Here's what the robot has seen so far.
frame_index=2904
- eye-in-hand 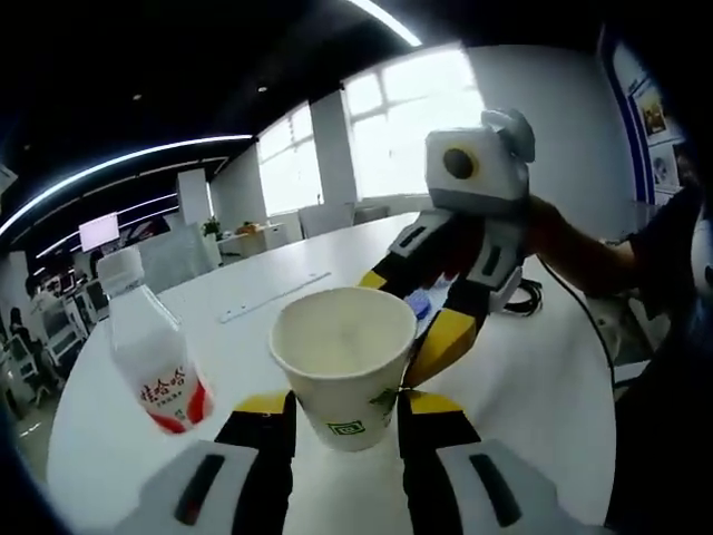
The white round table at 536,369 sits 17.8 centimetres from the camera.
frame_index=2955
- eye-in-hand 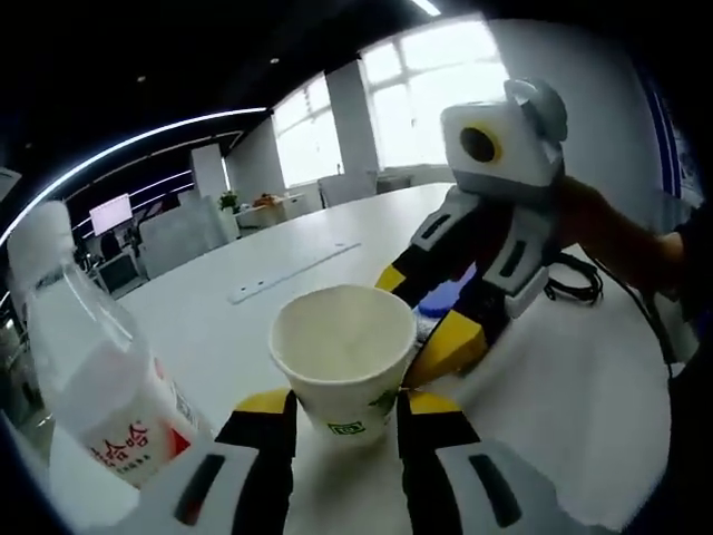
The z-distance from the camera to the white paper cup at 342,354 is 12.9 centimetres.
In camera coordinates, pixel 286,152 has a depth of 390.9 centimetres.
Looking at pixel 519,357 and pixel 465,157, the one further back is pixel 519,357.
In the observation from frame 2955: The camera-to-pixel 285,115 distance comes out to 347.7 centimetres.
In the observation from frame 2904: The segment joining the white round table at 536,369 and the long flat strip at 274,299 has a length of 45.8 centimetres.
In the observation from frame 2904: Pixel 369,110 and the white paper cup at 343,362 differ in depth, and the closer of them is the white paper cup at 343,362.
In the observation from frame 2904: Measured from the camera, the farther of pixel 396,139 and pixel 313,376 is pixel 396,139.
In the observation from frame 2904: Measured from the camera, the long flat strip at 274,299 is 46.7 centimetres away.
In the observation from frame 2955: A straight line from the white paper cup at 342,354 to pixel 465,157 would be 14.8 centimetres long.
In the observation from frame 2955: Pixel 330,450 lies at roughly 12.5 centimetres from the camera.
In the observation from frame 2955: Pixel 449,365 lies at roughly 11.2 centimetres from the camera.
